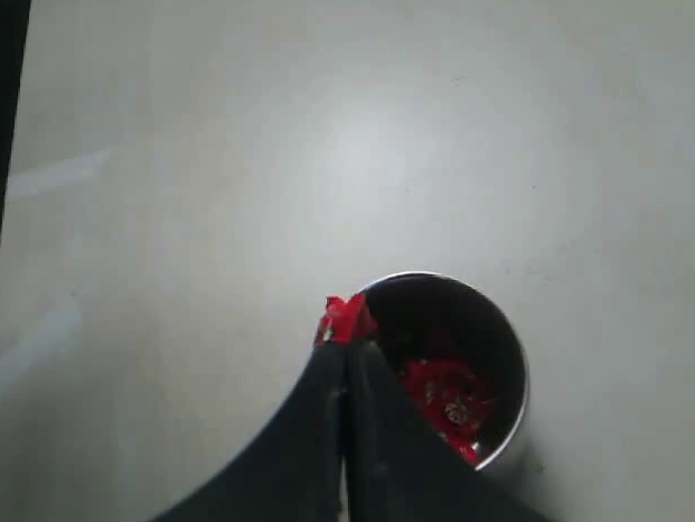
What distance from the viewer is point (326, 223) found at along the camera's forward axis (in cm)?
30.3

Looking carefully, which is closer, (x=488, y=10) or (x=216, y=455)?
(x=216, y=455)

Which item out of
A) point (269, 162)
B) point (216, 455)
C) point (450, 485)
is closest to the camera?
point (450, 485)

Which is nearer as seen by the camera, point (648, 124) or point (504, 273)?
point (504, 273)

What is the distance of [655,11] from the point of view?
12.91 inches

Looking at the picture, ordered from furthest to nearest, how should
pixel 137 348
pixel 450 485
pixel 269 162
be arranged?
pixel 269 162, pixel 137 348, pixel 450 485

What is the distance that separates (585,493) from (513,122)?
0.19m

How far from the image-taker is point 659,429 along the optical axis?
0.739ft

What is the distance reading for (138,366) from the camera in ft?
0.93

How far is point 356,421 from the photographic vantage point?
0.293 ft

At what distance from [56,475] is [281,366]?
11.6 centimetres

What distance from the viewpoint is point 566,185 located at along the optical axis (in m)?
0.28

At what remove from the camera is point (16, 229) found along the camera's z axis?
34.7 cm

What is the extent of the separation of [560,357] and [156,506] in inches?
7.44

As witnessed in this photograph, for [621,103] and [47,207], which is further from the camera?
[47,207]

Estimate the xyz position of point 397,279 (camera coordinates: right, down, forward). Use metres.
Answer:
(0.017, 0.006, 0.191)

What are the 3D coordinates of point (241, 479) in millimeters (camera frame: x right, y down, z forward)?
(-13, 27, 69)

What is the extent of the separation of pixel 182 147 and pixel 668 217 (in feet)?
0.91

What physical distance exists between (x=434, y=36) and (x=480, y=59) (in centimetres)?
3.8

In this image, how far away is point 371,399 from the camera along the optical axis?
0.299ft

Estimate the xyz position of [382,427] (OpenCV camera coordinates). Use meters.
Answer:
(0.005, 0.025, 0.083)

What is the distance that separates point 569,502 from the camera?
0.722ft

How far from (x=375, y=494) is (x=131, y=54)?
42.1 cm
